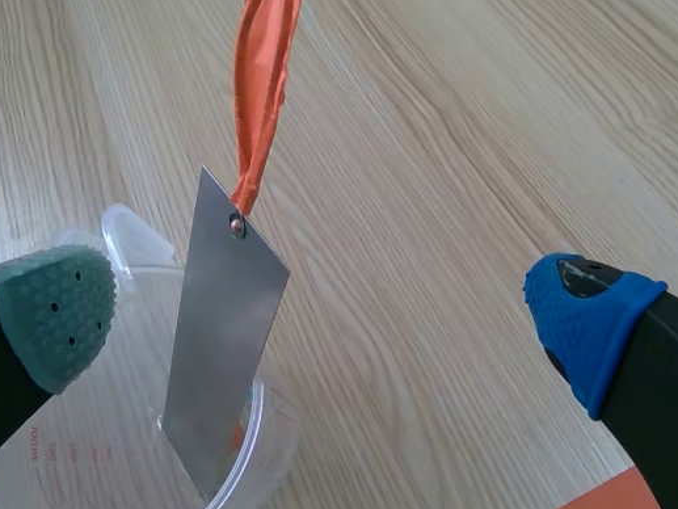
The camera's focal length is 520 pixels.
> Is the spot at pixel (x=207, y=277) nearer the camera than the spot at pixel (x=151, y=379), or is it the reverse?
the spot at pixel (x=207, y=277)
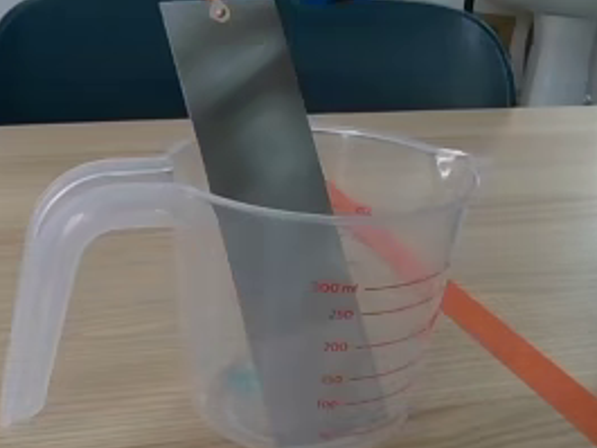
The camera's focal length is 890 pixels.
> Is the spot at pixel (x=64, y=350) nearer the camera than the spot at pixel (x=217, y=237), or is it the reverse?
the spot at pixel (x=217, y=237)
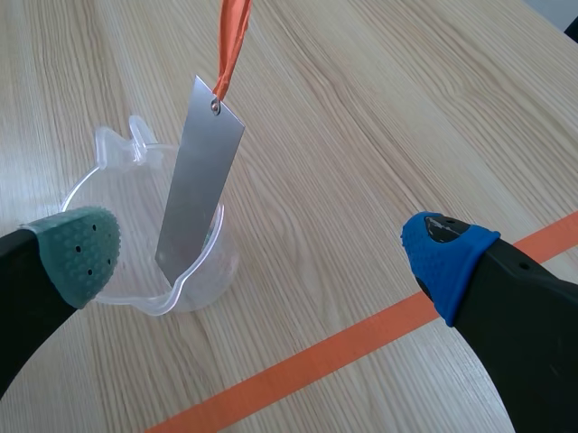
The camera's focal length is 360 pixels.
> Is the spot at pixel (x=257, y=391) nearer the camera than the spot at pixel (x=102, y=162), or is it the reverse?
the spot at pixel (x=257, y=391)
